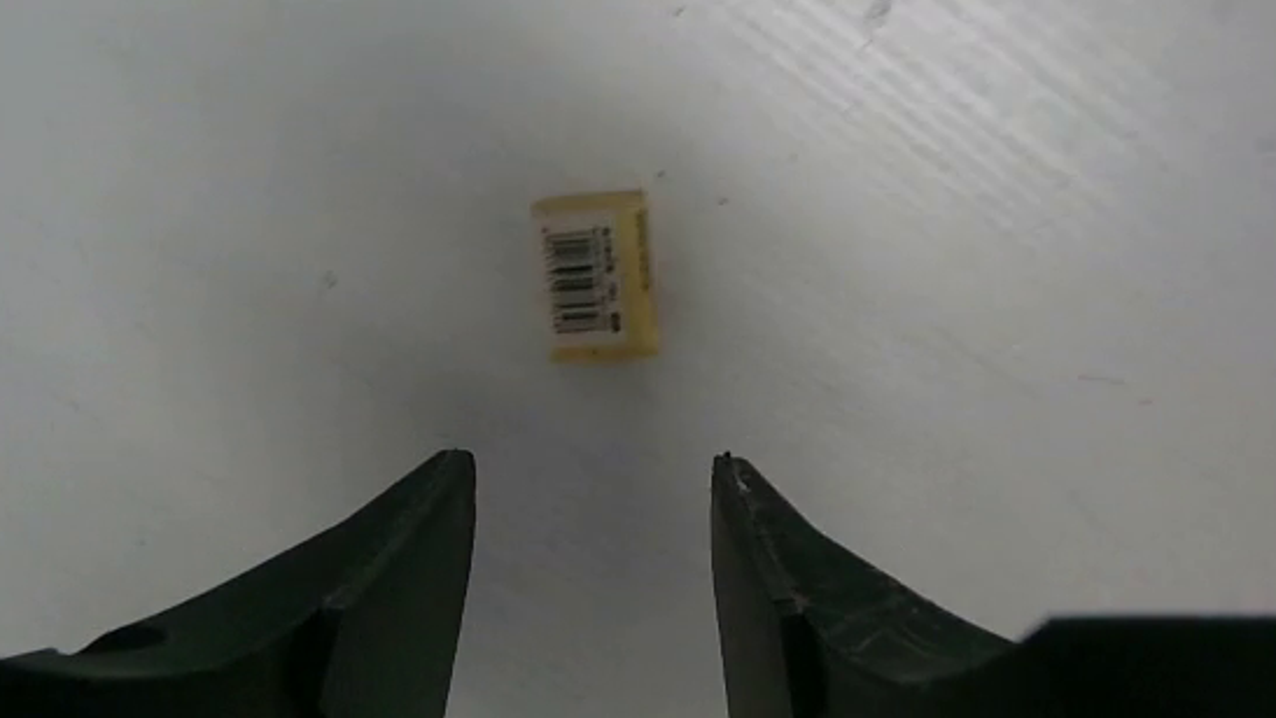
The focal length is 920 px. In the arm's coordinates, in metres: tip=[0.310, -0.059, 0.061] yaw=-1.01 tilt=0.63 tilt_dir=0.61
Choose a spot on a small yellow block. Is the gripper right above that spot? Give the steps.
Small yellow block: pixel (593, 273)
Going straight down, the gripper lands at: (606, 389)
Error right in the picture ~ -0.002 m
Error up in the picture ~ 0.027 m
Picture right, in the arm's axes = (cos(yaw), sin(yaw)) = (cos(-1.01), sin(-1.01)) = (0.532, -0.847)
Picture up, in the arm's axes = (-sin(yaw), cos(yaw)) = (0.847, 0.532)
Move = error right * picture right + error up * picture up = -0.002 * (0.532, -0.847) + 0.027 * (0.847, 0.532) = (0.022, 0.016) m
New position = tip + move = (0.310, -0.059) + (0.022, 0.016) = (0.332, -0.043) m
Distance to move = sqrt(0.022**2 + 0.016**2) = 0.027 m
Lined up (within 0.02 m)? 0.027 >= 0.02, so no
